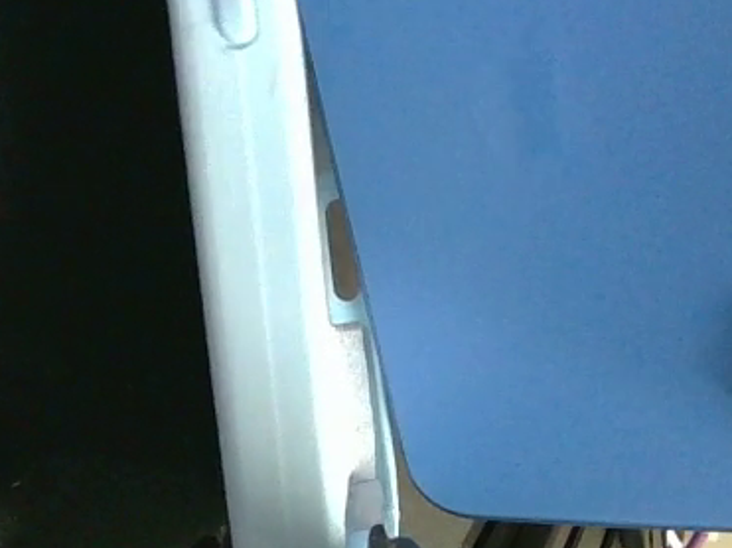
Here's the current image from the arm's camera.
Prompt: I'd like the distance from the camera to the case at [259, 328]. Answer in cm. Round it. Digits only.
Response: 8

Prompt: Depth to the blue phone at [577, 168], please. Answer in cm. Round it. Digits only.
Response: 11

Prompt: Tell me: the surface at [117, 543] or the surface at [208, 174], which is nearer the camera?
Response: surface at [208, 174]

